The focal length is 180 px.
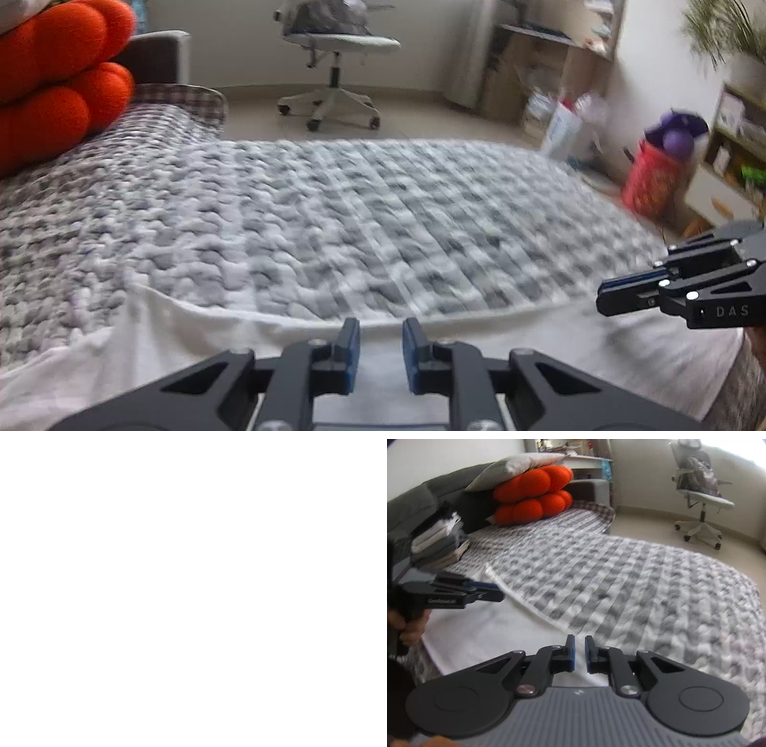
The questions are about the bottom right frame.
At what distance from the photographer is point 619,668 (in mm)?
74

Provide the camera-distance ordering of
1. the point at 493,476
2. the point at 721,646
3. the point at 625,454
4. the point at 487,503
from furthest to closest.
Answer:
the point at 625,454
the point at 487,503
the point at 493,476
the point at 721,646

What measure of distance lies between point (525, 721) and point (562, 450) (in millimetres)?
1639

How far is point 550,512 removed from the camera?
686mm

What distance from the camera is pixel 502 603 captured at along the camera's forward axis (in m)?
0.262

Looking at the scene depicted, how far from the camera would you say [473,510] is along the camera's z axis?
73.1 centimetres

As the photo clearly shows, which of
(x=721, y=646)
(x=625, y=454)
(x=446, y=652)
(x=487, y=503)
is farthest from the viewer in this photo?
(x=625, y=454)

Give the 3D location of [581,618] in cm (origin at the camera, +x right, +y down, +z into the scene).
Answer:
(0.5, 2.8, 22.6)

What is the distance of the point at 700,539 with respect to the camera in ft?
4.534

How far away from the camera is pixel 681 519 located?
5.812 ft

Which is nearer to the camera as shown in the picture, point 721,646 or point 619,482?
point 721,646

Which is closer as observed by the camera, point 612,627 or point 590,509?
point 612,627

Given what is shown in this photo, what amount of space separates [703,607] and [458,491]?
111.1cm

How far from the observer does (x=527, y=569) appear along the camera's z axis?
34.2 cm

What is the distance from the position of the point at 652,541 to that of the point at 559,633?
1458mm

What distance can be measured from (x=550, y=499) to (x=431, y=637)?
2.227 ft

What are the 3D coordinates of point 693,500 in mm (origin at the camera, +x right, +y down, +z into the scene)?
(1094, -899, 1204)

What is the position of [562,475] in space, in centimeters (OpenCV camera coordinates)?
(-6.6, -52.6, 63.8)

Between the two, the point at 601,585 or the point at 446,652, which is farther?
the point at 601,585

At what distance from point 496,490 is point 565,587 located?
70.7 centimetres

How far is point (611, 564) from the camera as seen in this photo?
0.324 metres

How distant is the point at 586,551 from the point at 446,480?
0.966 meters

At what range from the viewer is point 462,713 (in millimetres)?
37
